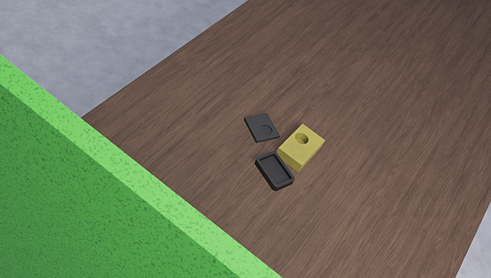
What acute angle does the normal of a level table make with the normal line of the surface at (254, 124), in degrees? around 0°
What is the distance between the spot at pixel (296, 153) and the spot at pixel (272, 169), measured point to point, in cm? around 6.1 cm
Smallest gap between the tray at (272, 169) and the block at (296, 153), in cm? around 0.5 cm
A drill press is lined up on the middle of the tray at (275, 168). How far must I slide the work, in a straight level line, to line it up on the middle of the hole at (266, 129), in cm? around 9.9 cm
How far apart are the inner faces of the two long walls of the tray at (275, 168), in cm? around 3.8 cm
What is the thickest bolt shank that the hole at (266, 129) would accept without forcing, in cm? around 2.7 cm
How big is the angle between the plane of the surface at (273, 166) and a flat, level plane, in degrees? around 0°
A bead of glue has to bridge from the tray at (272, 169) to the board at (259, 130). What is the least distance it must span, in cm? around 3.5 cm
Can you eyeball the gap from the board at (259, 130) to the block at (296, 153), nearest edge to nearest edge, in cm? around 1.9 cm
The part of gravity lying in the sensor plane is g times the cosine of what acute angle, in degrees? around 50°
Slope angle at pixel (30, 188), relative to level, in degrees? around 90°
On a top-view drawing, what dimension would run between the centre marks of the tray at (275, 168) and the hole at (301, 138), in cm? around 9.5 cm
